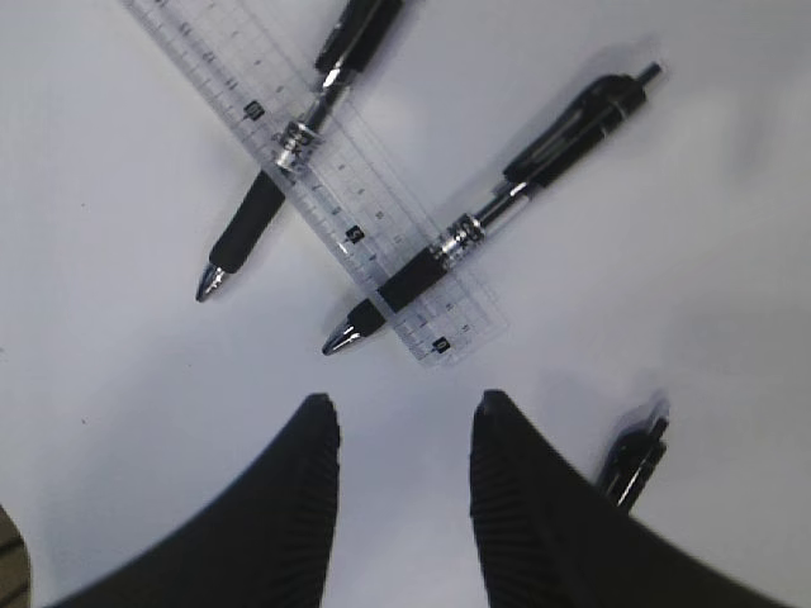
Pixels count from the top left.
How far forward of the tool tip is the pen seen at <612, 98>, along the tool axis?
Looks like 10.4 centimeters.
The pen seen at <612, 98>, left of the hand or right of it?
Right!
